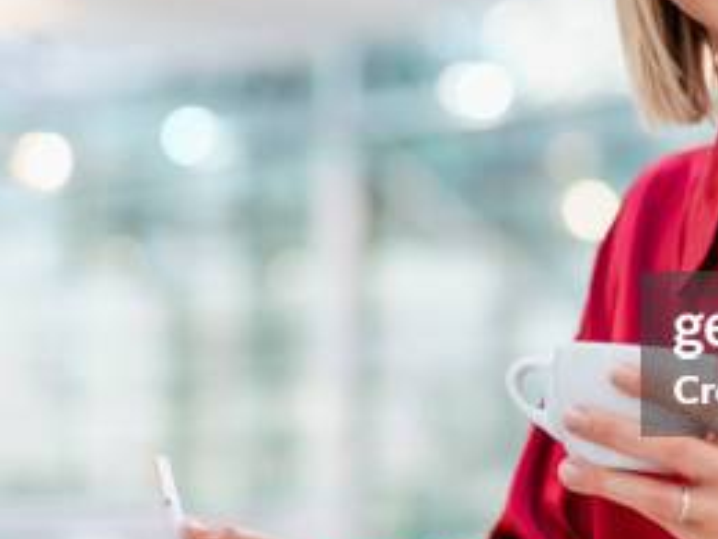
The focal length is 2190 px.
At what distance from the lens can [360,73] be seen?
1081 centimetres

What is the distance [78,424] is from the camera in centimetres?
1230

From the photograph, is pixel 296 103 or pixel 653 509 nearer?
pixel 653 509

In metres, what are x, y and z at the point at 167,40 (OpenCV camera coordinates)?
(-0.78, -0.93, 8.95)

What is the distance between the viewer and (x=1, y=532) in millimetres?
865

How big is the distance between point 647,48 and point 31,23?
23.9 ft

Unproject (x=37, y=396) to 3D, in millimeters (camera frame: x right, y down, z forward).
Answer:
(-1791, 705, 12417)

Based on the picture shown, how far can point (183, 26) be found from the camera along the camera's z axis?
8747 mm

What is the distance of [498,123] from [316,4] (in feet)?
6.27

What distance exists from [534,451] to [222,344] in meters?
10.0

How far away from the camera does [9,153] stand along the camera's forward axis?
12.2 m

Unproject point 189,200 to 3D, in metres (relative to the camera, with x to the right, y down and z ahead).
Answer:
(-0.90, -0.37, 11.73)

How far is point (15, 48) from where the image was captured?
1054 centimetres

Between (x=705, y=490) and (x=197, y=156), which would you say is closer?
(x=705, y=490)

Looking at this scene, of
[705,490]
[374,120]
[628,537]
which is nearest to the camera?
[705,490]

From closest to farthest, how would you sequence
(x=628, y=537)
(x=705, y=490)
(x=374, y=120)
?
(x=705, y=490) → (x=628, y=537) → (x=374, y=120)

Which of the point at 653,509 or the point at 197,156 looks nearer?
the point at 653,509

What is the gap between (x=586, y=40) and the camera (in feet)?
31.3

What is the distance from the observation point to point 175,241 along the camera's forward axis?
11.8m

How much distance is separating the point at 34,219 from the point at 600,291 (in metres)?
10.8

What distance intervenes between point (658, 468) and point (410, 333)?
9.65 meters

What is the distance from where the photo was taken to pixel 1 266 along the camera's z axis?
41.3 feet

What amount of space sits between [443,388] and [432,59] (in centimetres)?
161
